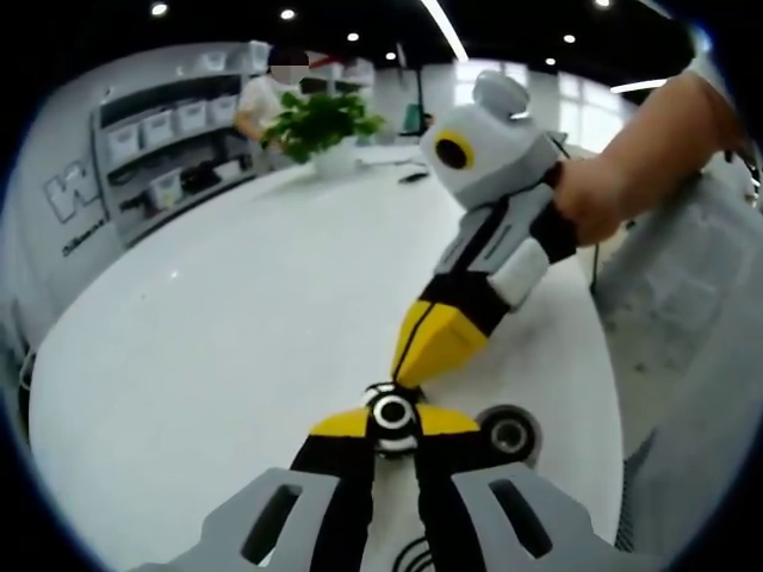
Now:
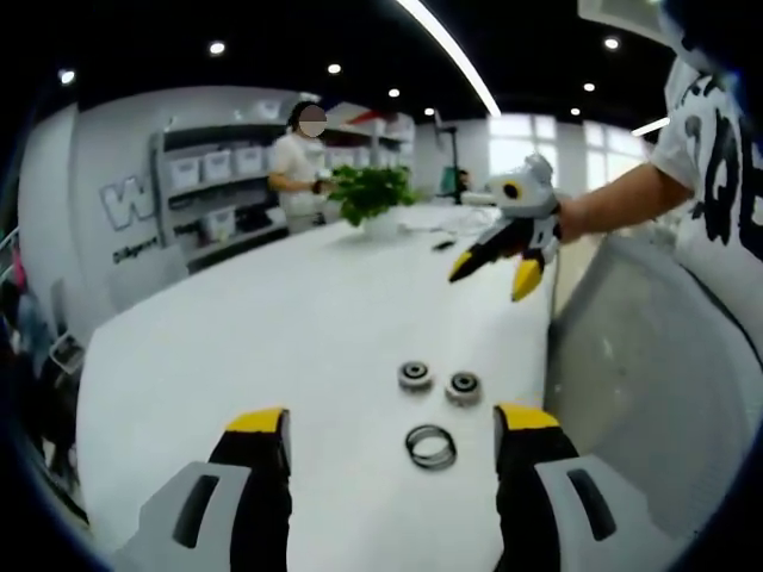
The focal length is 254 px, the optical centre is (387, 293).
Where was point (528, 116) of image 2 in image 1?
[498, 62]
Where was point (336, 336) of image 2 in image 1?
[253, 324]
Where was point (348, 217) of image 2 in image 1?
[293, 154]
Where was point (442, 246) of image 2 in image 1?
[412, 178]
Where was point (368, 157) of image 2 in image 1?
hidden
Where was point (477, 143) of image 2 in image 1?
[442, 88]
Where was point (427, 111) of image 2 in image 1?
[389, 55]
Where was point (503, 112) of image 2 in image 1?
[471, 57]
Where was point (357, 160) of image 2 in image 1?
hidden
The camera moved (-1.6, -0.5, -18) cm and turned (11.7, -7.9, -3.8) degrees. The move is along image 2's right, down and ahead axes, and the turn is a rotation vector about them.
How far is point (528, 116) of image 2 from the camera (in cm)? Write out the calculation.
In image 1: (498, 62)
Lens distortion: too large to triangulate
Estimated depth ≈ 338.1 cm
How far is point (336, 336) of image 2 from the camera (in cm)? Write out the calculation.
In image 1: (253, 324)
Lens distortion: too large to triangulate
Estimated depth ≈ 39.5 cm
